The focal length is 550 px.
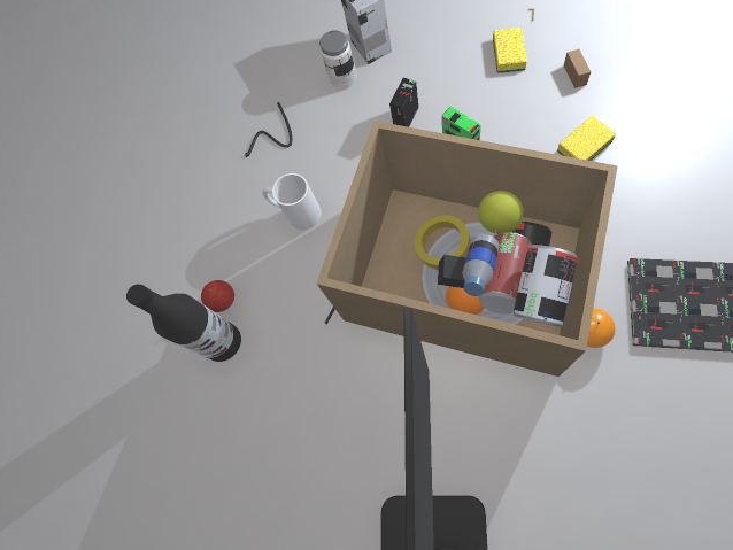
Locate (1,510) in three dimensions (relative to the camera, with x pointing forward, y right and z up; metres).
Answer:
(1.029, -0.642, -0.415)

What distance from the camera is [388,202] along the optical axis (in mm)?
1113

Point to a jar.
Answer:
[338,59]

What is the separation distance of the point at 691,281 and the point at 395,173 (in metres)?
0.571

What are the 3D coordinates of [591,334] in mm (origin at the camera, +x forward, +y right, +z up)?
(910, 378, -100)

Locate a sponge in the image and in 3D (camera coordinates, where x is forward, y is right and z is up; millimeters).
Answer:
(586, 140), at (1062, 437, 267)

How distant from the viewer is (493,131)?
3.722 ft

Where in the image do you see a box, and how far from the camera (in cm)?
(460, 124), 105.4 cm

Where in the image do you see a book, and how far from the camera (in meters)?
(702, 306), 0.939 meters

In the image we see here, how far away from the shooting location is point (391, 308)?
0.847 metres

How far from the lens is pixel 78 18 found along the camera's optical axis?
142.6 cm

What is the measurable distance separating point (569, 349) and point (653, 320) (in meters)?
0.283

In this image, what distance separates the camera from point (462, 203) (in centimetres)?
108.5

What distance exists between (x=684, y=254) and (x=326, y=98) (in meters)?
0.801

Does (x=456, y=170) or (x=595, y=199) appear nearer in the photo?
(x=595, y=199)

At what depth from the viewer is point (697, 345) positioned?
3.014ft

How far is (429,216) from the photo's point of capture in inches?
42.86

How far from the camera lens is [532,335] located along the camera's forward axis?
0.765 metres

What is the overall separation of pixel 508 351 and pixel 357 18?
73.3 centimetres
